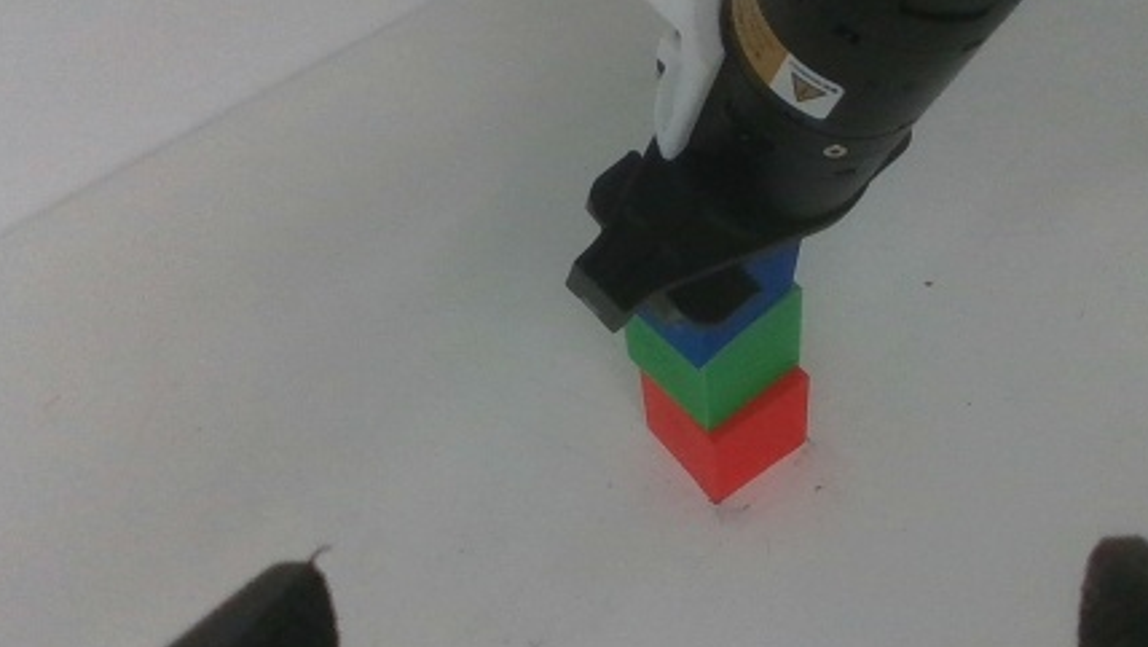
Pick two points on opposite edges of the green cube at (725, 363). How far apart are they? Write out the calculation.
True size ~ 5.7 cm
Edge pixels: (652, 377), (797, 350)
Size in pixels = sqrt((797 - 652)**2 + (377 - 350)**2) = 147 px
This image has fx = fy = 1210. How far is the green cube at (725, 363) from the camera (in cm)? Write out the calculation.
Depth = focal length * true size / size in pixels = 1210 * 5.7 / 147 = 46.9 cm
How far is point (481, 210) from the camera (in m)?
0.613
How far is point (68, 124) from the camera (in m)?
0.620
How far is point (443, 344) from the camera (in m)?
0.567
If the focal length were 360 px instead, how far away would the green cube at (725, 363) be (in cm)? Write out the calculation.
Depth = focal length * true size / size in pixels = 360 * 5.7 / 147 = 14.0 cm
